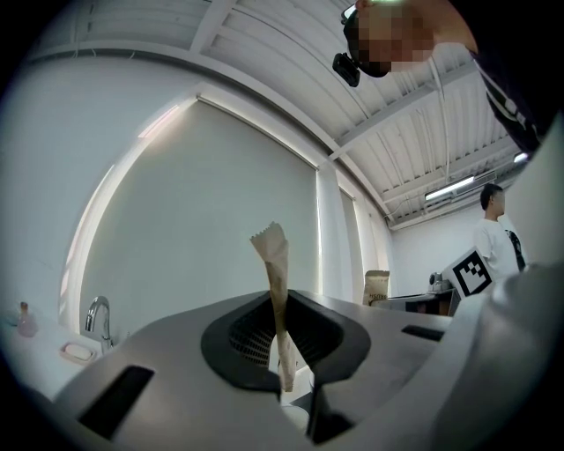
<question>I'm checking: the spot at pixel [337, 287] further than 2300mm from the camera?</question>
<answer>No</answer>
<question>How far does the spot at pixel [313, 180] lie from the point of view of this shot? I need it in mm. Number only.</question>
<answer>1548</answer>
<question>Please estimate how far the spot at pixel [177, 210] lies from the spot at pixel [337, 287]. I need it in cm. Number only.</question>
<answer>128.2</answer>
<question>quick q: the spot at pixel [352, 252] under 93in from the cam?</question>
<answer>Yes</answer>
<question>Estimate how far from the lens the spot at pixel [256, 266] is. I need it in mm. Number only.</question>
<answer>811</answer>
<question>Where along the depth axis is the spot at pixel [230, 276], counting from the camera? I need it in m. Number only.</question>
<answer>0.695</answer>
